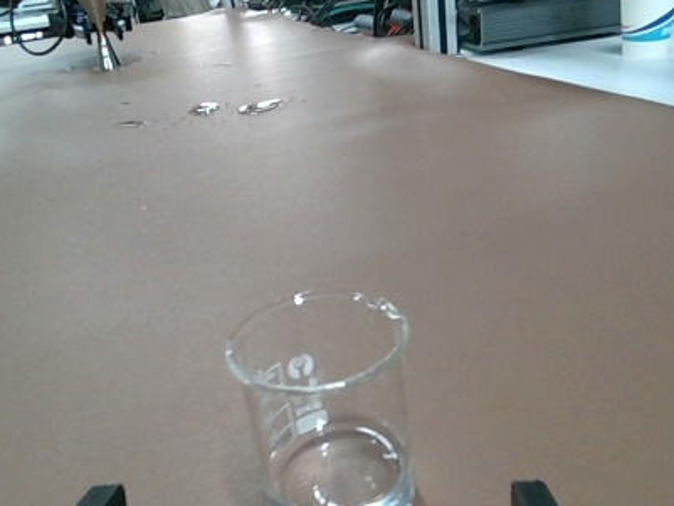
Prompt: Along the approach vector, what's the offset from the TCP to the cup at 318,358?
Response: 4.7 cm

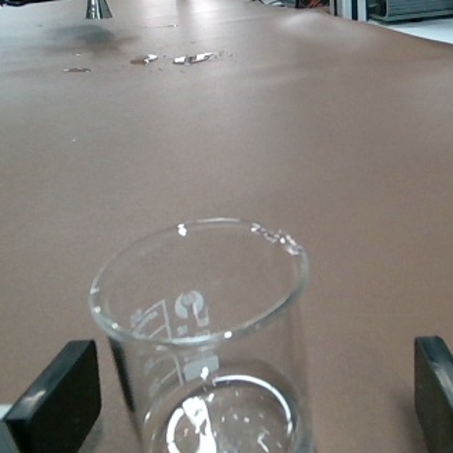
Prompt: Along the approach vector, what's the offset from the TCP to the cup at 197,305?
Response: 3.4 cm

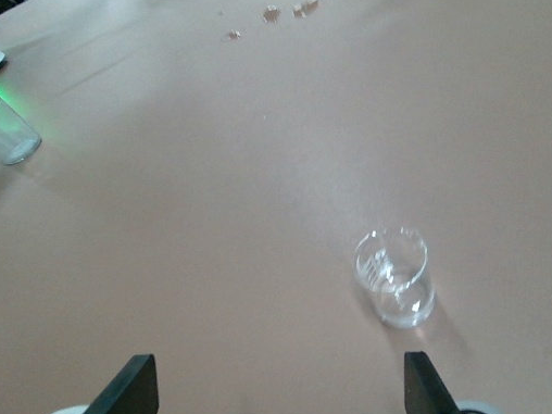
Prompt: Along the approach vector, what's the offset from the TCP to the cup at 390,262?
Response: 16.2 cm

